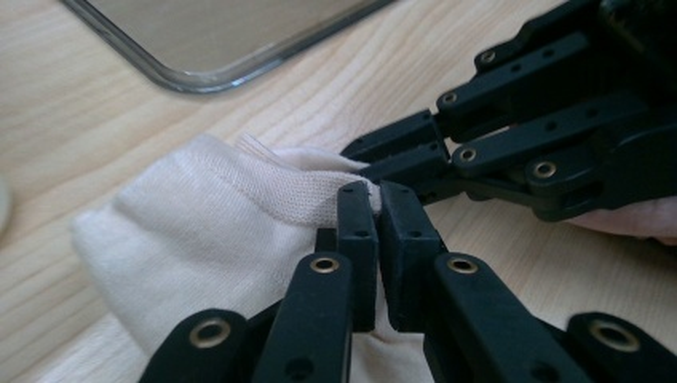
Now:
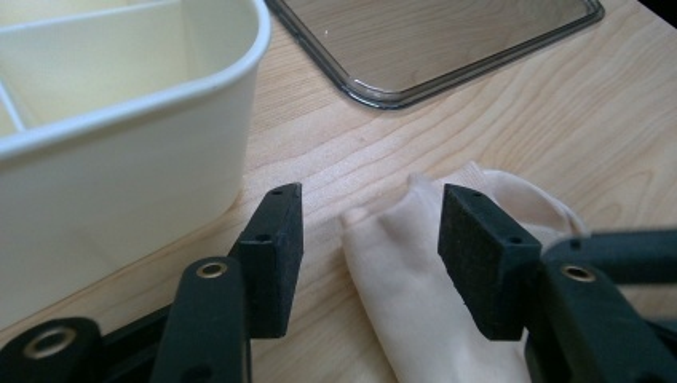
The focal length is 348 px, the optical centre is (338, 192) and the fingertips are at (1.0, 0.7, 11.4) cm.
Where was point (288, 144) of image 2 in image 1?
[88, 156]
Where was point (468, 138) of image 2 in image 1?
[319, 105]
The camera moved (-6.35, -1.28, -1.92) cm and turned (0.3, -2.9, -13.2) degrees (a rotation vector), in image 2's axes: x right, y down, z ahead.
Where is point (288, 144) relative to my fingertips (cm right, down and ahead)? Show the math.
Match in image 1: (88, 156)
Lens distortion: small
Corrected for the turn = (88, 156) rotated by (-0.3, 2.9, 13.2) degrees = (128, 107)
Disparity in x = 128 - 288 = -160 px
Pixels from centre = 128 - 338 = -210 px
Depth = (focal length × move right - pixels from centre × move ahead) / disparity = (348 × (-6.35) - (-210) × (-1.92)) / (-160) = (-2209.8 - 403.2) / (-160) = -2613 / (-160) = 16.3 cm
Right of the camera = (x - centre x) × depth / focal length = (288 - 338) × 16.3 / 348 = -2.3 cm
Down from the camera = (y - centre y) × depth / focal length = (144 - 192) × 16.3 / 348 = -2.2 cm
From the fingertips = (right, down, depth) - fingertips = (-2.3, -2.2, 16.3) - (1.0, 0.7, 11.4) = (-3.3, -2.9, 4.9) cm
Is that point where the fingertips would close? no
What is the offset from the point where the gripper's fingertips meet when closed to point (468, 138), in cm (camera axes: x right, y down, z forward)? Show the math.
Match in image 1: (319, 105)
Lens distortion: small
Corrected for the turn = (319, 105) rotated by (-0.3, 2.9, 13.2) degrees = (357, 107)
Disparity in x = 357 - 468 = -111 px
Pixels from centre = 357 - 338 = 19 px
Depth = (focal length × move right - pixels from centre × move ahead) / disparity = (348 × (-6.35) - 19 × (-1.92)) / (-111) = (-2209.8 - (-36.48)) / (-111) = -2173.32 / (-111) = 19.6 cm
Right of the camera = (x - centre x) × depth / focal length = (468 - 338) × 19.6 / 348 = 7.3 cm
Down from the camera = (y - centre y) × depth / focal length = (138 - 192) × 19.6 / 348 = -3.0 cm
From the fingertips = (right, down, depth) - fingertips = (7.3, -3.0, 19.6) - (1.0, 0.7, 11.4) = (6.3, -3.7, 8.2) cm
Is that point where the fingertips would close? no
